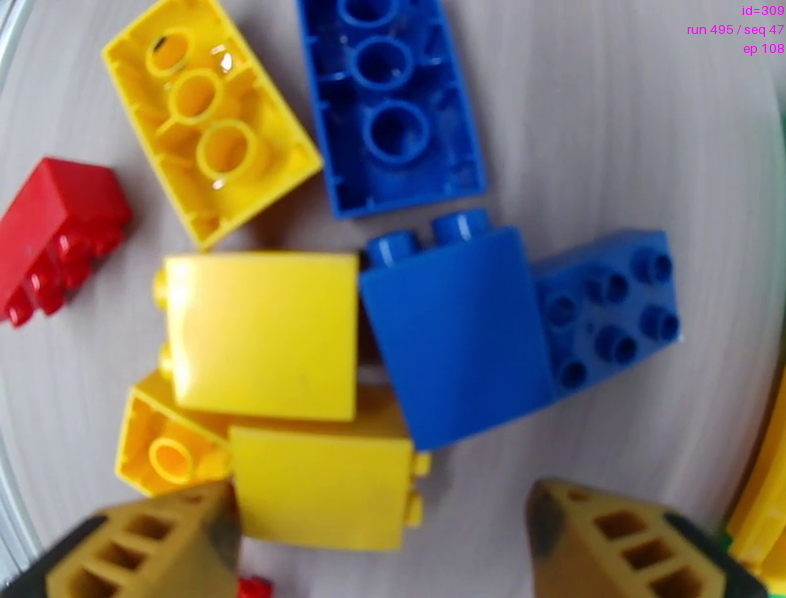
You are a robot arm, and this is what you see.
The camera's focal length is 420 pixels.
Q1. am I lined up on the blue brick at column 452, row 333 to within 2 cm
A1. no

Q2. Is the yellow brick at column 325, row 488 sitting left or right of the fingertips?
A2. left

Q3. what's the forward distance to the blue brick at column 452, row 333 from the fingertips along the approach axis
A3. 0.9 cm

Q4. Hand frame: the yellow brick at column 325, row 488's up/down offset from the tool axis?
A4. up by 1.1 cm

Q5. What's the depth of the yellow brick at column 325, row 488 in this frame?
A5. 8.2 cm

